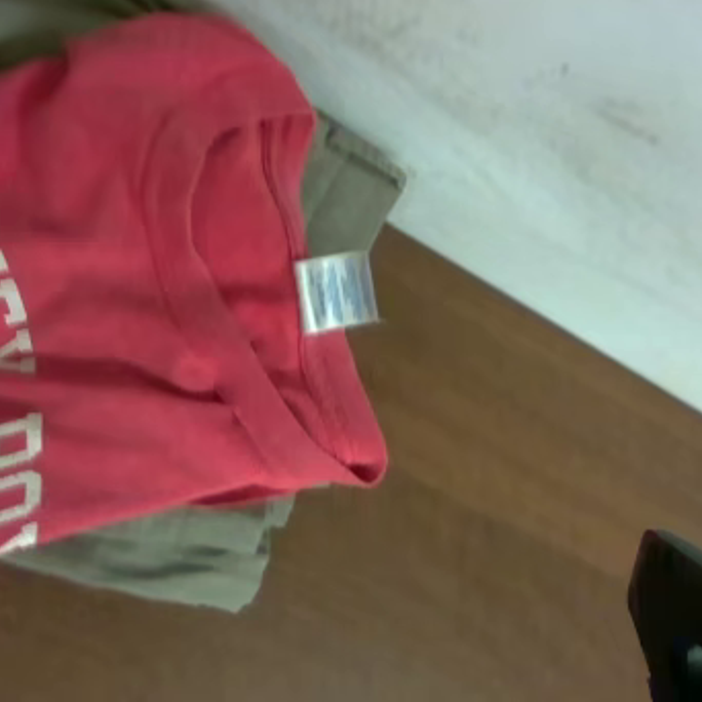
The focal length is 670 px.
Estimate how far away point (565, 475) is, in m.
0.464
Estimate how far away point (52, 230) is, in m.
0.287
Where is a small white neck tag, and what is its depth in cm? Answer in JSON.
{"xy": [337, 292], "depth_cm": 31.2}
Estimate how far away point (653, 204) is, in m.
0.352
